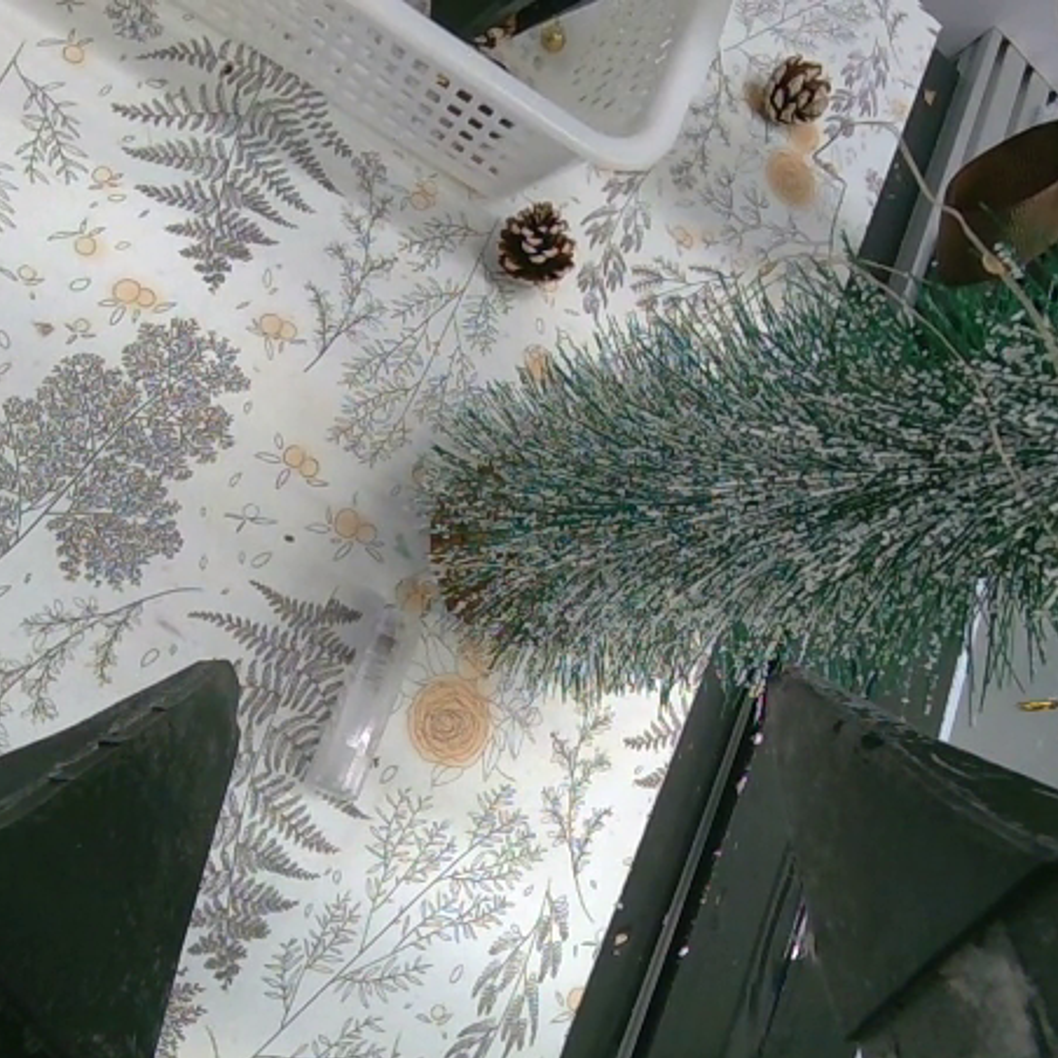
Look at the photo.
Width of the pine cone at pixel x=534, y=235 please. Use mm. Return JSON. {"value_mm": 37}
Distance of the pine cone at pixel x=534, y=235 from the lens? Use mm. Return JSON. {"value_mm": 438}
